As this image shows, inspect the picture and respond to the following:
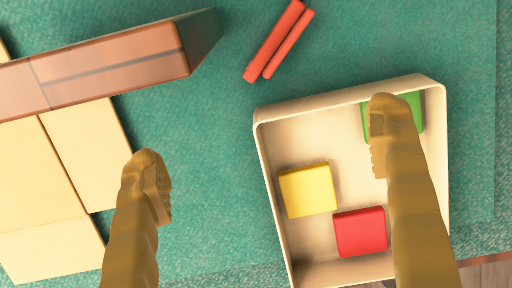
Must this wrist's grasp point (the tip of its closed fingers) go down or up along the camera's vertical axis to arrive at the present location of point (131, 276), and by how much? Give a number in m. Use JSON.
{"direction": "down", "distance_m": 0.035}

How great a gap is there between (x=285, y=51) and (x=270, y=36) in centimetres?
2.4

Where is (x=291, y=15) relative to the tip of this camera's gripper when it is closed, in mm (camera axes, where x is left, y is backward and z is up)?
(-29, -162, 120)

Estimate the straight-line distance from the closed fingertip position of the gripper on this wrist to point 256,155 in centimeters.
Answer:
23.3

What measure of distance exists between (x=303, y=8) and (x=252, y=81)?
8.3 centimetres

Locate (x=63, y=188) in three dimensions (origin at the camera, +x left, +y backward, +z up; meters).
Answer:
(0.218, -0.407, -0.050)

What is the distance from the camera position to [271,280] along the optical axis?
487 mm

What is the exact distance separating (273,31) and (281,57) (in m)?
0.028

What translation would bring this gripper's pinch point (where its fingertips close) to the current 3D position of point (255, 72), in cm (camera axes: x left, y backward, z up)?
(0.4, -18.3, 7.1)

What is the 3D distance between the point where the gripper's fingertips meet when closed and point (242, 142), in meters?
0.228

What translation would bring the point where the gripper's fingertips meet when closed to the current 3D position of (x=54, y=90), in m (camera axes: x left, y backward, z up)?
(0.111, -0.018, 0.029)

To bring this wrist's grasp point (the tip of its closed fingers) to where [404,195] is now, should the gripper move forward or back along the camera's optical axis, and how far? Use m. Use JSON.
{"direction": "back", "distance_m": 0.078}

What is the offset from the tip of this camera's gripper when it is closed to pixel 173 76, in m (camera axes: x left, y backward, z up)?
(0.047, -0.014, 0.035)

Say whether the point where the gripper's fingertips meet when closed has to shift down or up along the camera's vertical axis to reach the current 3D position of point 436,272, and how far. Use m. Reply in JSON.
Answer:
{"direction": "down", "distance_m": 0.026}

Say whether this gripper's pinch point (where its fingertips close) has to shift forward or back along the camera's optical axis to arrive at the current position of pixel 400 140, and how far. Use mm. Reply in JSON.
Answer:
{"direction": "back", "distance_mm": 47}

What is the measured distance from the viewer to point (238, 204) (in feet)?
1.417

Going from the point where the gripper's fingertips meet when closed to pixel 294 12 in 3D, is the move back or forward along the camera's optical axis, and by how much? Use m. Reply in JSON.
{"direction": "forward", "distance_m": 0.161}

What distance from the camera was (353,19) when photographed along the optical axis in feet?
1.143

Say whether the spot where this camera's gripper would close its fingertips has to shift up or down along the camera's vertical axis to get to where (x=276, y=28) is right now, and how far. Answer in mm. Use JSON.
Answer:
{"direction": "up", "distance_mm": 110}

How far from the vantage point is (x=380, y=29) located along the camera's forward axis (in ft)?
1.154
